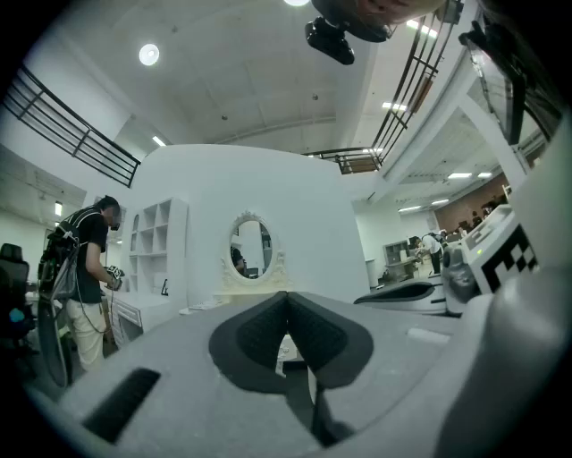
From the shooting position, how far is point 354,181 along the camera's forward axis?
10.943 ft

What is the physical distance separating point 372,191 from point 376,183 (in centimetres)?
27.5

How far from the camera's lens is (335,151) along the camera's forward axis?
145.59 inches

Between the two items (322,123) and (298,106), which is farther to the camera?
(322,123)

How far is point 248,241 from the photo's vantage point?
1.31 m

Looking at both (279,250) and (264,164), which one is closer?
(279,250)

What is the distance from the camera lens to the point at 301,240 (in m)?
1.25

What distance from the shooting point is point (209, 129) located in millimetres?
4091

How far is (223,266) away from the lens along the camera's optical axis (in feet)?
4.04

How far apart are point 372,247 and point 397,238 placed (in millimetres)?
1086

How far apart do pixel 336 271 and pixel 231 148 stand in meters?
1.99

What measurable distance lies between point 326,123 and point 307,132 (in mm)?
830

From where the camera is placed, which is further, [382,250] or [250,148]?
[382,250]

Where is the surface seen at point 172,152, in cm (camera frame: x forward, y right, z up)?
(186.8, -209.9, 138.8)

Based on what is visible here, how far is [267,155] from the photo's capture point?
1551 mm

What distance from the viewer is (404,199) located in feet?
14.37

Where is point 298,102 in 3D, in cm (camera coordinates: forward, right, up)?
(370.0, 40.4, 436.0)
